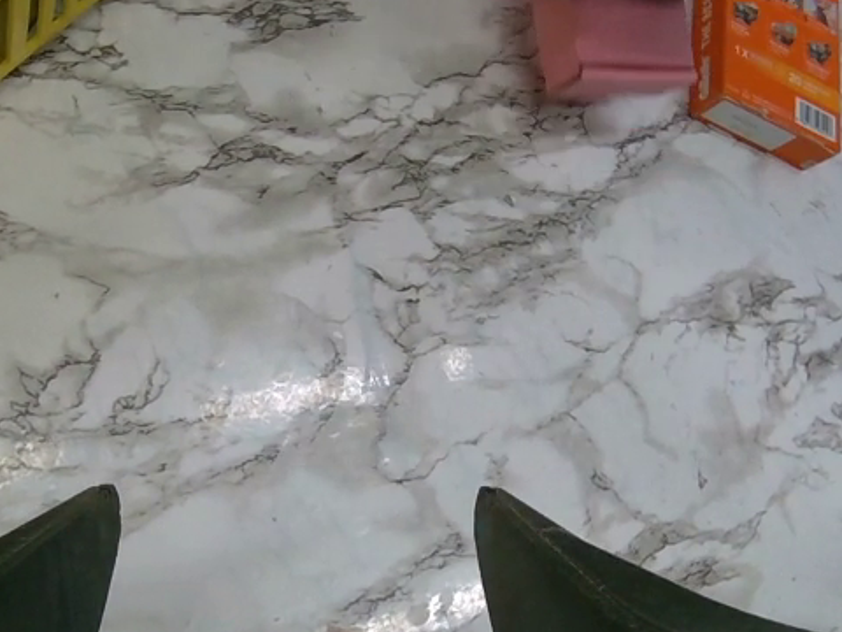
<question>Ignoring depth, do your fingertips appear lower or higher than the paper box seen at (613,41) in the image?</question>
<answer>In the image, the fingertips appear lower than the paper box seen at (613,41).</answer>
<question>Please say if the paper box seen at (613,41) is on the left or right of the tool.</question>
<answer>Easy: right.</answer>
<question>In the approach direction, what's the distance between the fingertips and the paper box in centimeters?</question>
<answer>Roughly 26.9 centimetres.</answer>
